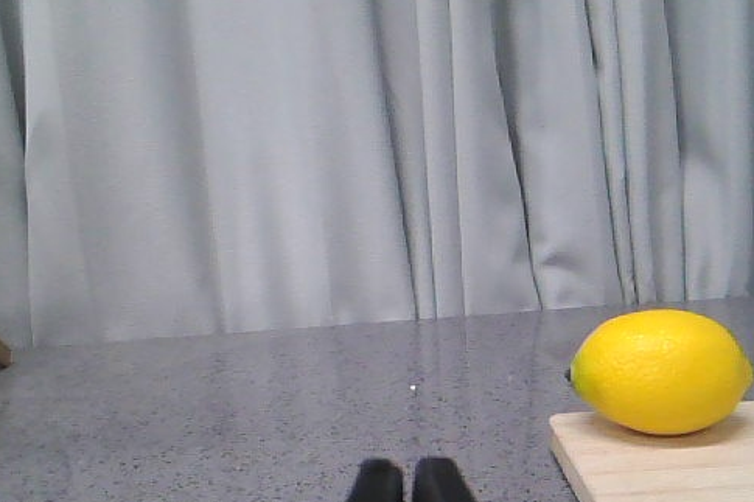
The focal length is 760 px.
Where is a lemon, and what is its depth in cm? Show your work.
Position in the image: (659, 370)
Edges: (640, 431), (684, 311)
Apparent size = √((684 - 640)² + (431 - 311)²) = 128 px
True size ≈ 6.6 cm
Depth = focal length × true size / apparent size = 760 × 6.6 / 128 = 39.2 cm
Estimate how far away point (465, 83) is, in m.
0.697
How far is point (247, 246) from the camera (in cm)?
74.9
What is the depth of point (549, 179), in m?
0.739
